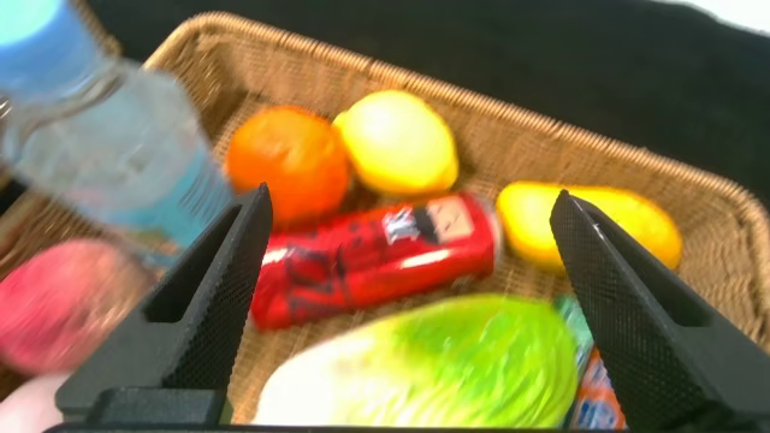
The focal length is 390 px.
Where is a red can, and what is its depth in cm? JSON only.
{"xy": [378, 256], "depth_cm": 22.0}
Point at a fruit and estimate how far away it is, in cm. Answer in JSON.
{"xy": [397, 134], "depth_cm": 24.4}
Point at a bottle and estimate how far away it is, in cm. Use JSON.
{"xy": [105, 143], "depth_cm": 13.4}
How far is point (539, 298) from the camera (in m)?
0.272
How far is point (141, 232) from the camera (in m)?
0.167
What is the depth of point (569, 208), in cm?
11.5
